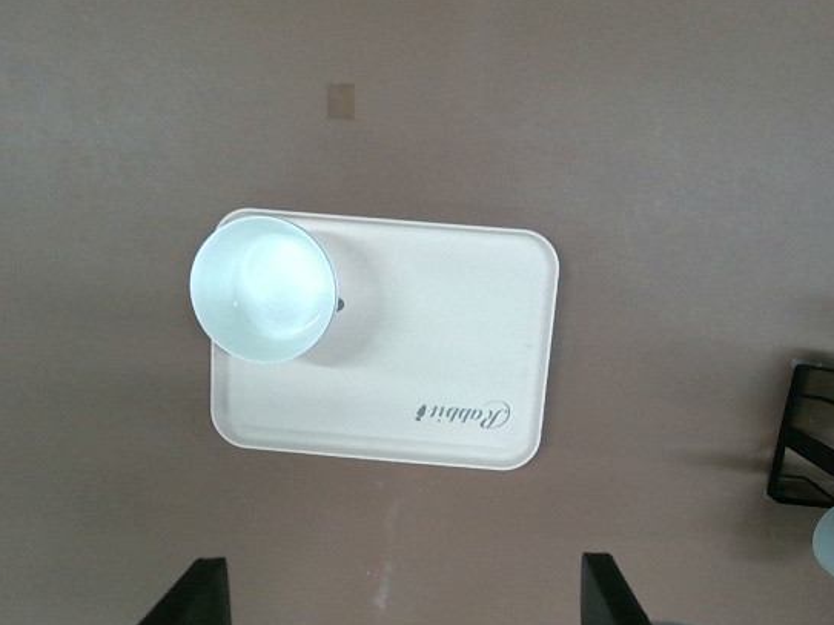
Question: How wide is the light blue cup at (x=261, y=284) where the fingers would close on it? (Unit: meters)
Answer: 0.118 m

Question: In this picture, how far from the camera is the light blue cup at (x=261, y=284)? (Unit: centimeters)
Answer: 52.3 cm

